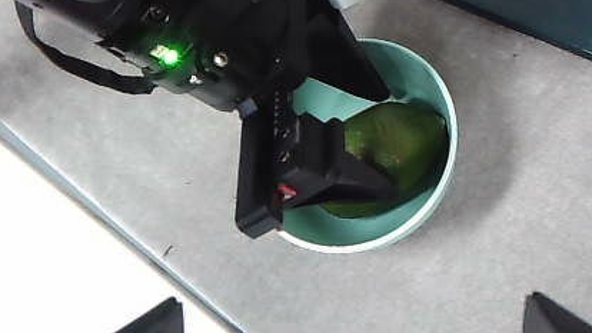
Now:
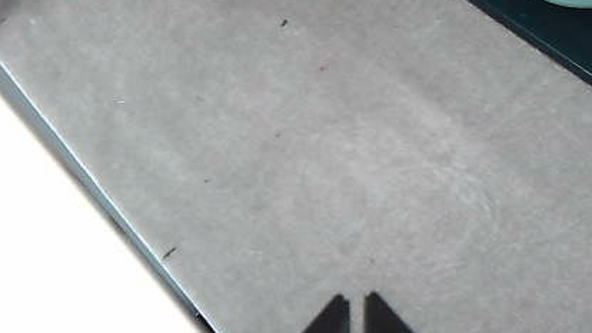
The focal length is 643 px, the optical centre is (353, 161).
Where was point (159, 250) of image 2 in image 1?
[159, 250]
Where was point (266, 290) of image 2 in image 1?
[254, 265]
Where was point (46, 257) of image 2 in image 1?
[67, 277]
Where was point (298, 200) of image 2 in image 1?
hidden
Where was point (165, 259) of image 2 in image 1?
[165, 256]
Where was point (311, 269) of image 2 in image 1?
hidden
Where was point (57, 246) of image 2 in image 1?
[75, 266]
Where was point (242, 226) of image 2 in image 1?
[225, 215]
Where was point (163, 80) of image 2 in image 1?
[139, 105]
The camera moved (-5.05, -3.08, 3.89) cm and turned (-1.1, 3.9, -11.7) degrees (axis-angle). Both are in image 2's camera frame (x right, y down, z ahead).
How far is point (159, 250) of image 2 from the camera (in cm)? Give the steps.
Same point in image 1: (159, 250)
Lens distortion: small
Corrected for the turn = (159, 250) rotated by (1.1, -3.9, 11.7) degrees = (98, 193)
Disparity in x = 98 - 159 = -61 px
Pixels from centre = 98 - 353 = -255 px
Depth = (focal length * move right - pixels from centre * move ahead) / disparity = (643 * (-5.05) - (-255) * 3.89) / (-61) = (-3247.15 - (-991.95)) / (-61) = -2255.2 / (-61) = 37.0 cm
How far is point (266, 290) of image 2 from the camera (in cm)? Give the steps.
Same point in image 1: (254, 265)
Lens distortion: small
Corrected for the turn = (254, 265) rotated by (1.1, -3.9, 11.7) degrees = (191, 227)
Disparity in x = 191 - 266 = -75 px
Pixels from centre = 191 - 353 = -162 px
Depth = (focal length * move right - pixels from centre * move ahead) / disparity = (643 * (-5.05) - (-162) * 3.89) / (-75) = (-3247.15 - (-630.18)) / (-75) = -2616.97 / (-75) = 34.9 cm
